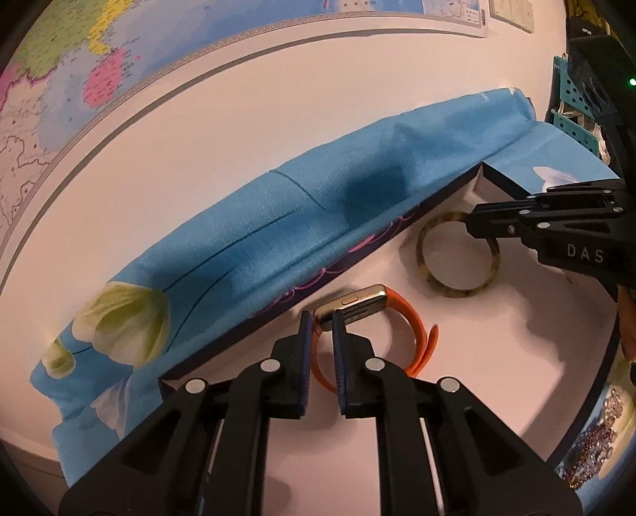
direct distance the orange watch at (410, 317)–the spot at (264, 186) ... 13.9 cm
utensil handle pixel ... Not in the image
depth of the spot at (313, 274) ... 13.8 cm
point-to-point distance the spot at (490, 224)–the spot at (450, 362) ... 8.9 cm
